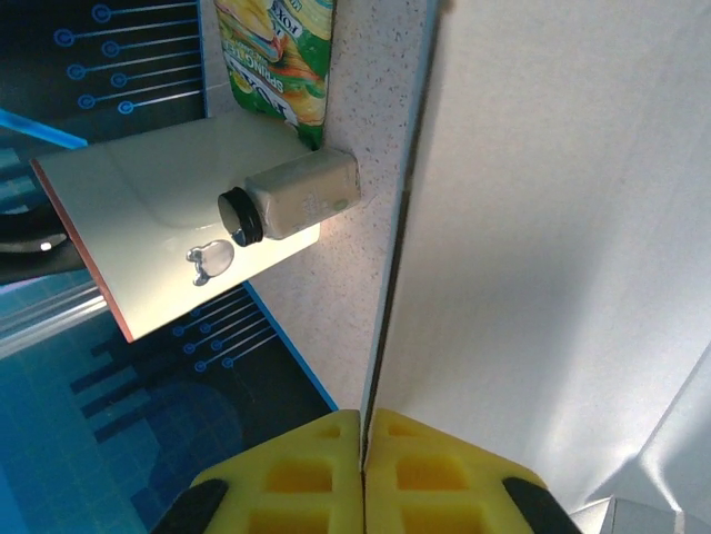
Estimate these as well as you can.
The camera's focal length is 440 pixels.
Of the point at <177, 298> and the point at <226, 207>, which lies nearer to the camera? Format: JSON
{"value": "point at <226, 207>"}
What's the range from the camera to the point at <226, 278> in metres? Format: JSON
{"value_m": 0.395}
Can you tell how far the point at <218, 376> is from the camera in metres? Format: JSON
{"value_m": 0.704}
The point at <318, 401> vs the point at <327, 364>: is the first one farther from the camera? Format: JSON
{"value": true}
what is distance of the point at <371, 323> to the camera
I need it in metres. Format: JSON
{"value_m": 0.448}
